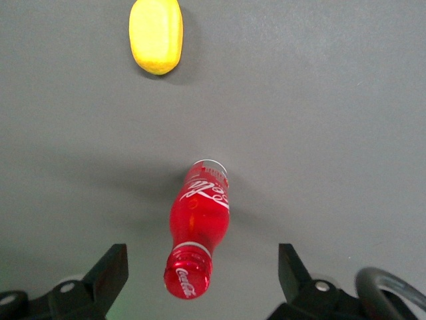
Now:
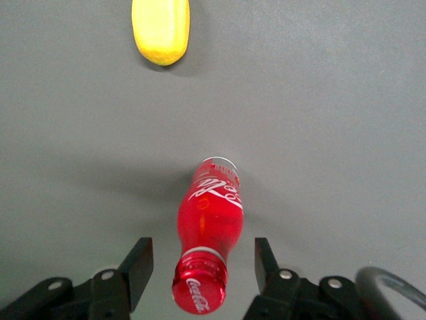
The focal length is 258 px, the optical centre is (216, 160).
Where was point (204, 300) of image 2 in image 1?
[190, 286]
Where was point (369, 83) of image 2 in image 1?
[348, 92]
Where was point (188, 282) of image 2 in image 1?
[177, 271]
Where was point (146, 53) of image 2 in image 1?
[142, 64]
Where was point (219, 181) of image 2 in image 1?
[208, 183]
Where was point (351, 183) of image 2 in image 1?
[332, 184]
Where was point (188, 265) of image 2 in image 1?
[177, 257]
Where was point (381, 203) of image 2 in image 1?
[359, 203]
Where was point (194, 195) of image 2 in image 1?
[185, 195]
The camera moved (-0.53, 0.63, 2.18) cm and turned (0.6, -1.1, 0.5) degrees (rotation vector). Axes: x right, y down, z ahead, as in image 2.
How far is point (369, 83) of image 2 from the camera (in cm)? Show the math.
Same point in image 1: (348, 92)
Lens distortion: small
With the camera's turn undone = (348, 92) rotated by (-0.6, 1.1, -0.5) degrees = (353, 93)
Parallax in x = 353 - 369 = -16 px
Pixels from centre = 353 - 216 = 137 px
Depth = (focal length × move right - pixels from centre × move ahead) / parallax = (258 × (-0.53) - 137 × 2.18) / (-16) = (-136.74 - 298.66) / (-16) = -435.4 / (-16) = 27.2 cm
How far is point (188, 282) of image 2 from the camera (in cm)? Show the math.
Same point in image 1: (177, 271)
Lens distortion: small
With the camera's turn undone = (177, 271) rotated by (-0.6, 1.1, -0.5) degrees = (183, 274)
Parallax in y = 274 - 282 = -8 px, too small to triangulate
Depth by eye ≈ 11.6 cm
